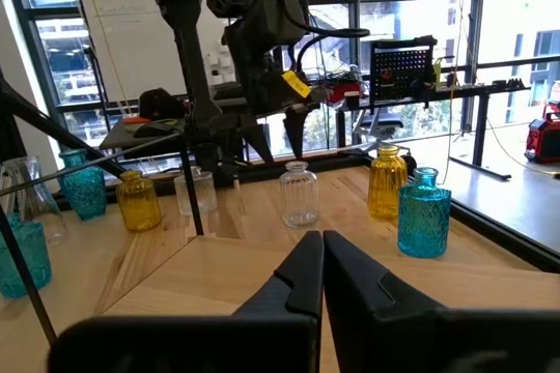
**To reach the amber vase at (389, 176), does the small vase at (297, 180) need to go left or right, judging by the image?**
Right

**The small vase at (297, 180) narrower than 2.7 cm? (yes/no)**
No

